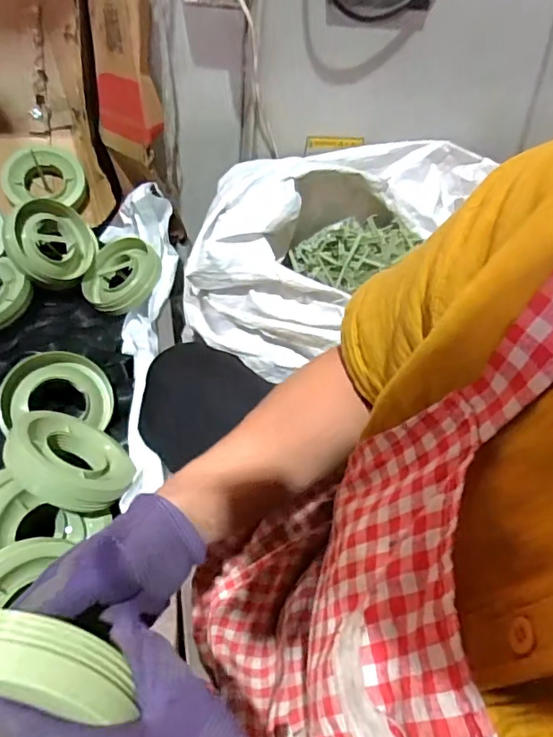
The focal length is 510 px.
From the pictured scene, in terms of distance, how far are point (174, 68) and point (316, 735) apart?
837 mm

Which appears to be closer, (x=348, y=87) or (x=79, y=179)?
(x=348, y=87)

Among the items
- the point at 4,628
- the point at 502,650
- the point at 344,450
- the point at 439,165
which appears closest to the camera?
the point at 502,650

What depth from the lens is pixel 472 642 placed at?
20.8 cm

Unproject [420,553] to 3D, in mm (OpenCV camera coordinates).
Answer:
(61, 78, 218)

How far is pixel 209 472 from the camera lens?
13.68 inches

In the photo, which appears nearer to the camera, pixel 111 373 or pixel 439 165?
pixel 111 373

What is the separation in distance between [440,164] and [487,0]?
0.766 ft

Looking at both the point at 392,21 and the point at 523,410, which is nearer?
the point at 523,410

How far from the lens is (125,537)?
0.301 m

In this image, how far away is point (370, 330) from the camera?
0.341 meters

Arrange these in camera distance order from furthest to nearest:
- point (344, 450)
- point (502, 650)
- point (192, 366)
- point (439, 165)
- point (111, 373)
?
point (439, 165) > point (111, 373) > point (192, 366) > point (344, 450) > point (502, 650)

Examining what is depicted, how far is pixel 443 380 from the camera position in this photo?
9.86 inches

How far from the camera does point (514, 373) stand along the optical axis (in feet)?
0.719

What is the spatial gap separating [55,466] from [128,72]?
54.9 centimetres

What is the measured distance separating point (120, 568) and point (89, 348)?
53.2 centimetres

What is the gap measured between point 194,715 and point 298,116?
2.642 ft

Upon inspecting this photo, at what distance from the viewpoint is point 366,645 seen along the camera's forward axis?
0.223m

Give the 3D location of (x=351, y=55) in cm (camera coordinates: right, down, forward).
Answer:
(10.9, -45.8, 75.0)

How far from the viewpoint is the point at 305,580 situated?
1.248 ft

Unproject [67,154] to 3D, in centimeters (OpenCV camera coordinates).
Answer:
(-37.3, -38.3, 91.5)

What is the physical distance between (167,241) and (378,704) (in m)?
0.760

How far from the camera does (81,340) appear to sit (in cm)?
77.1
